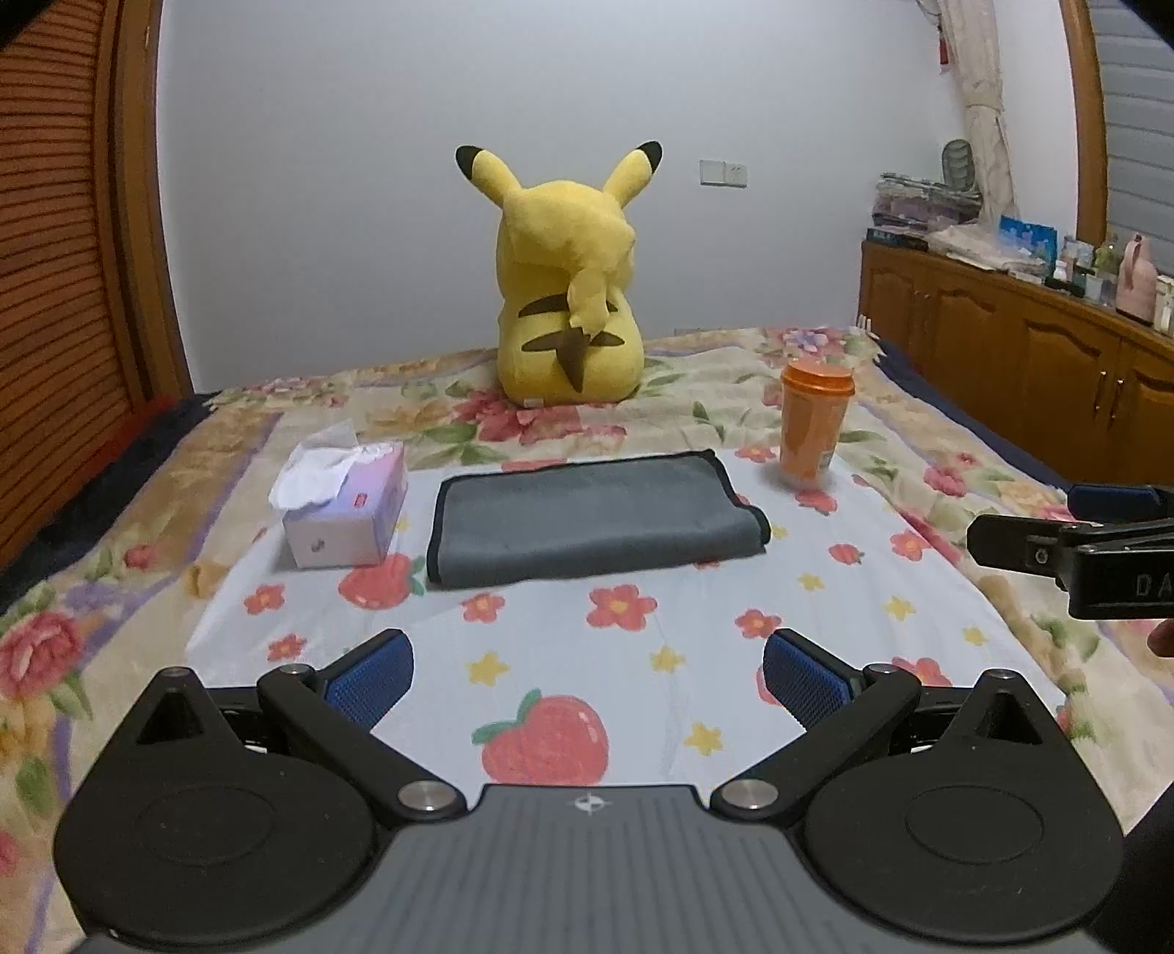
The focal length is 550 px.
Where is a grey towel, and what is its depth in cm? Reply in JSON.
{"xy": [569, 521], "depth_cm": 50.3}
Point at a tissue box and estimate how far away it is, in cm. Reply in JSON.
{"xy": [348, 531], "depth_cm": 44.4}
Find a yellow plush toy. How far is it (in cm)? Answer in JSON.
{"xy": [569, 336], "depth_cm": 75.2}
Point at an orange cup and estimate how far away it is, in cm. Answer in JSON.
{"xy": [817, 392], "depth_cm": 51.1}
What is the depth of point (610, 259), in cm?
72.3
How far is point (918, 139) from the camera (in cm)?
148.5
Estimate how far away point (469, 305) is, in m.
1.677
